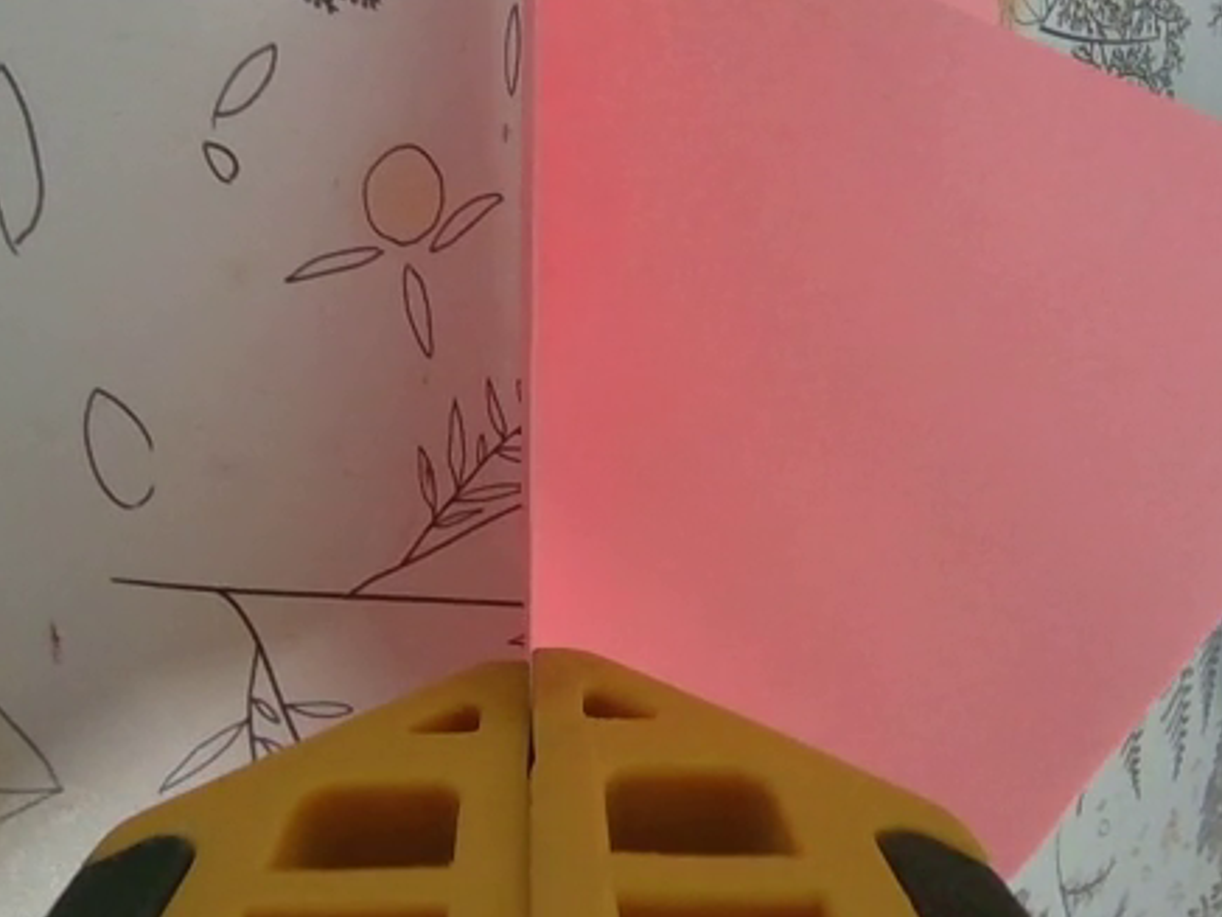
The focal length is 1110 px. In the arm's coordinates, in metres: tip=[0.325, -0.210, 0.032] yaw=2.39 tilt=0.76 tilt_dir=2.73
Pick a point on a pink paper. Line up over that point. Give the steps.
Pink paper: at (954, 357)
Where the gripper would land: (379, 618)
Offset right in the picture ~ 0.052 m
Offset up in the picture ~ 0.023 m
Picture right, in the arm's axes = (cos(yaw), sin(yaw)) = (cos(2.39), sin(2.39)) = (-0.731, 0.683)
Picture up, in the arm's axes = (-sin(yaw), cos(yaw)) = (-0.683, -0.731)
Move = offset right * picture right + offset up * picture up = 0.052 * (-0.731, 0.683) + 0.023 * (-0.683, -0.731) = (-0.054, 0.019) m
Target = tip + move = (0.325, -0.210) + (-0.054, 0.019) = (0.271, -0.191) m
Length of the move = sqrt((-0.054)**2 + 0.019**2) = 0.057 m
Lined up to begin with (within 0.02 m)? 0.057 >= 0.02, so no
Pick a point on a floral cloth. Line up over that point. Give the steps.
Floral cloth: at (77, 21)
Where the gripper would land: (379, 618)
Offset right in the picture ~ -0.024 m
Offset up in the picture ~ 0.058 m
Picture right, in the arm's axes = (cos(yaw), sin(yaw)) = (cos(2.39), sin(2.39)) = (-0.731, 0.683)
Picture up, in the arm's axes = (-sin(yaw), cos(yaw)) = (-0.683, -0.731)
Move = offset right * picture right + offset up * picture up = -0.024 * (-0.731, 0.683) + 0.058 * (-0.683, -0.731) = (-0.022, -0.059) m
Target = tip + move = (0.325, -0.210) + (-0.022, -0.059) = (0.303, -0.269) m
Length of the move = sqrt((-0.022)**2 + (-0.059)**2) = 0.063 m
Lined up to begin with (within 0.02 m)? 0.063 >= 0.02, so no
